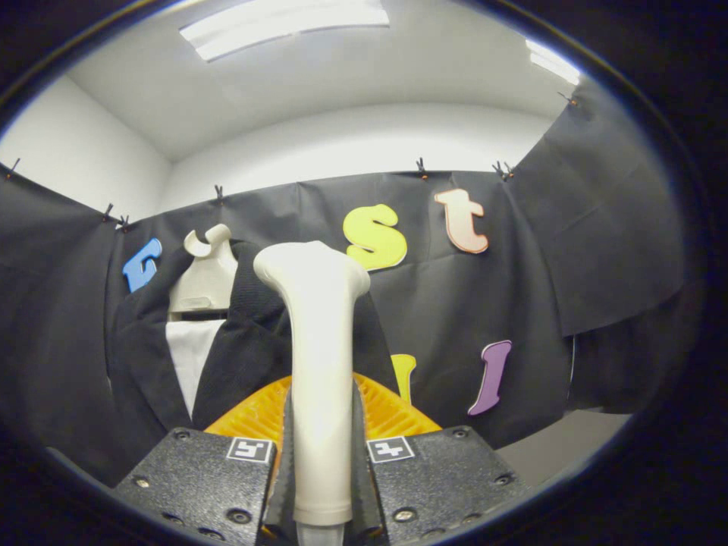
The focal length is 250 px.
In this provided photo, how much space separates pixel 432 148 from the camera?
1123mm

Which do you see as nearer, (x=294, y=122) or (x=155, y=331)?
(x=155, y=331)

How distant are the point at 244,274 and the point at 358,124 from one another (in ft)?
5.023

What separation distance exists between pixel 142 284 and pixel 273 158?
1.118m

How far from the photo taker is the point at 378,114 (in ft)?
4.454

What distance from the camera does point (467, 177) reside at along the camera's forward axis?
36.69 inches

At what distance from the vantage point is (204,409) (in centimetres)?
17.3

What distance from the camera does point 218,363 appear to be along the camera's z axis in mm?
205

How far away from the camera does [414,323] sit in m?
0.707

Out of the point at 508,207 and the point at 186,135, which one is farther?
the point at 186,135

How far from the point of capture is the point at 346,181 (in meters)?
0.906

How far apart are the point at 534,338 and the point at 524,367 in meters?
0.121

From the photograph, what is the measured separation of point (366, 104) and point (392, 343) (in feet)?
6.279

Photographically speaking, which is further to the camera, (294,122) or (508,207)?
(294,122)

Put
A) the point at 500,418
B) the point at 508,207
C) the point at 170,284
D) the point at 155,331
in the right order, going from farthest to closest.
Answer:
the point at 508,207, the point at 500,418, the point at 170,284, the point at 155,331

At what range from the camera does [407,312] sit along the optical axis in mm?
720

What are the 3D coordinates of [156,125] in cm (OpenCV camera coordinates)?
(-170.9, -156.0, 118.3)

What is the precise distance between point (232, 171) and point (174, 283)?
1.444m

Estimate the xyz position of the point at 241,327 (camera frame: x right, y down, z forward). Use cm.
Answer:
(-12.5, 6.4, 22.9)

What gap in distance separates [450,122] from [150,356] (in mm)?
1833

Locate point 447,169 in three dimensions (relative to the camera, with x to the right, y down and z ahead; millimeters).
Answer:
(399, -538, 1004)

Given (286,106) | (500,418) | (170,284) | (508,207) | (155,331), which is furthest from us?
(286,106)

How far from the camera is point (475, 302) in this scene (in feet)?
2.422
